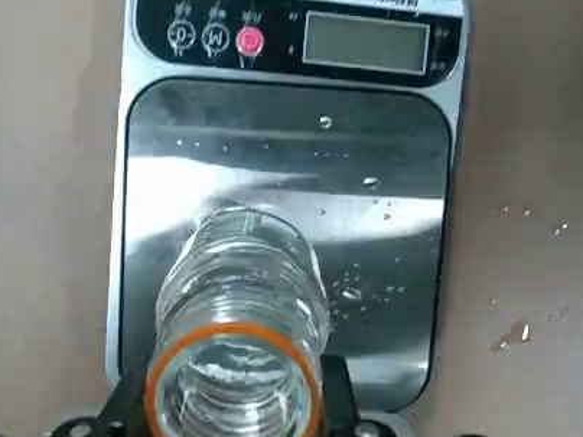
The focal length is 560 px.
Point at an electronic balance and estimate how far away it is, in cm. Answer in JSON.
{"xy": [292, 82], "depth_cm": 24.3}
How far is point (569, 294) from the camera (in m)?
0.281
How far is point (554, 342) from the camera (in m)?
0.284
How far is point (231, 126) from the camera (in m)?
0.243
